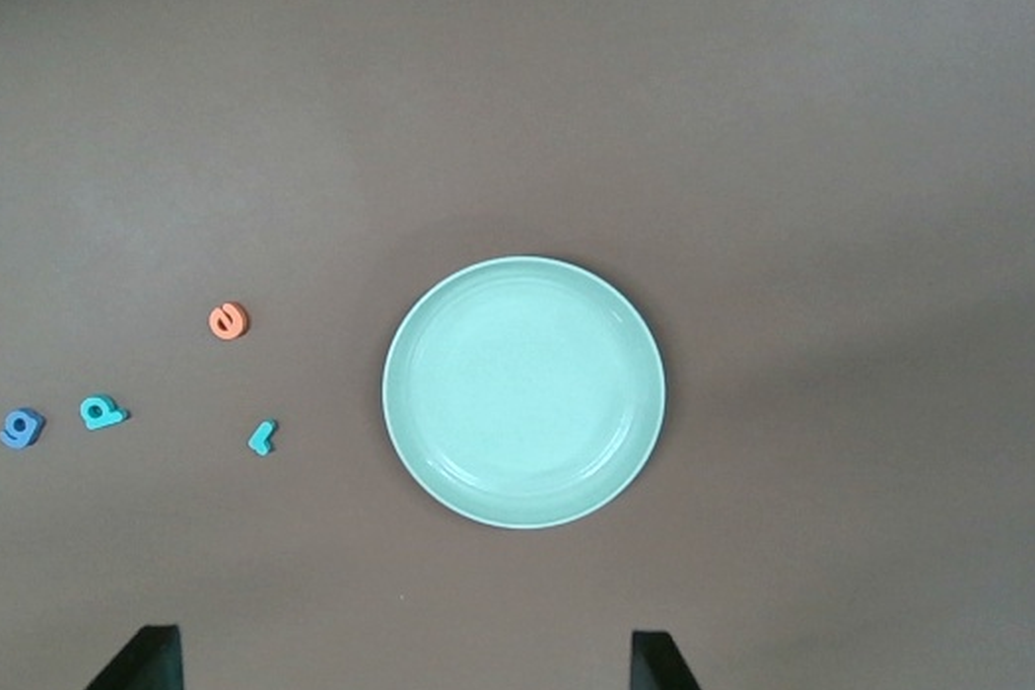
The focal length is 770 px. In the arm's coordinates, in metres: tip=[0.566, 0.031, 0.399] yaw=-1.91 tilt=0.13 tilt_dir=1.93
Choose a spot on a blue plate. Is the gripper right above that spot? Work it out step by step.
Blue plate: pixel (523, 367)
Going straight down, the gripper lands at: (498, 343)
Offset right in the picture ≈ 0.018 m
Offset up in the picture ≈ -0.018 m
Picture right, in the arm's axes = (cos(yaw), sin(yaw)) = (cos(-1.91), sin(-1.91)) = (-0.333, -0.943)
Picture up, in the arm's axes = (-sin(yaw), cos(yaw)) = (0.943, -0.333)
Move = offset right × picture right + offset up × picture up = 0.018 × (-0.333, -0.943) + (-0.018) × (0.943, -0.333) = (-0.023, -0.011) m
Goal = tip + move = (0.566, 0.031) + (-0.023, -0.011) = (0.543, 0.020) m
Distance to move = √((-0.023)² + (-0.011)²) = 0.025 m
Lined up (within 0.02 m)? 0.025 ≥ 0.02, so no
